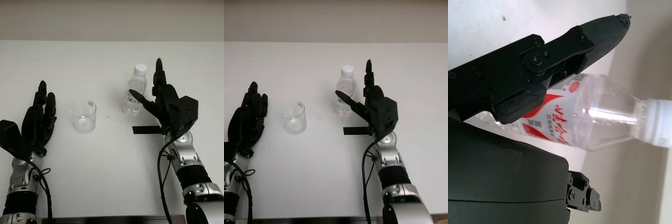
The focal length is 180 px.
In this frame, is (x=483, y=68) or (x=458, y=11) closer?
(x=483, y=68)

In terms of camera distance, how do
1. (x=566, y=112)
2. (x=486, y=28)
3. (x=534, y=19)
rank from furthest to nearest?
(x=534, y=19)
(x=486, y=28)
(x=566, y=112)

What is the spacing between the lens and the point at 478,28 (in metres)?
0.17

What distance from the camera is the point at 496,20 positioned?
0.18 m

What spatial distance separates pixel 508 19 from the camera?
7.89 inches

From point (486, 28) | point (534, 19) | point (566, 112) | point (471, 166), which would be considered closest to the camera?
point (471, 166)

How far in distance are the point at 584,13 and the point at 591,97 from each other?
0.35 meters

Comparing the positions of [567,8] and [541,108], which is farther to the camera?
[567,8]

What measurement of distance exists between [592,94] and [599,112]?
1.3 centimetres

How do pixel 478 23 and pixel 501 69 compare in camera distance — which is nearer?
pixel 501 69

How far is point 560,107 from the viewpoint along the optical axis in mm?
123

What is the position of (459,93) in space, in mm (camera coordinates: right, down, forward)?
(-38, -7, 68)

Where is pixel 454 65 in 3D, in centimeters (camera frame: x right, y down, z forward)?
(-8.9, -3.9, 15.1)

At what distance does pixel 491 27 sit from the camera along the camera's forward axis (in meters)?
0.18

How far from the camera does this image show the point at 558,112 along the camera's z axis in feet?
0.41

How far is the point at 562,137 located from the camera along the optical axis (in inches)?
5.22

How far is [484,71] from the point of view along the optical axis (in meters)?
0.07

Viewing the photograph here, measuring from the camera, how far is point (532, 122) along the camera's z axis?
13.7cm

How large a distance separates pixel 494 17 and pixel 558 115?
13.0cm

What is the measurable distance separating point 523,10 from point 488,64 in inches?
7.08

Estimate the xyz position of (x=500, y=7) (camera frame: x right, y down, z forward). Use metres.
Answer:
(-0.062, -0.108, 0.187)

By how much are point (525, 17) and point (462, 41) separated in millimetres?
99

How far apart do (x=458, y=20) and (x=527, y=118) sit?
0.10 metres
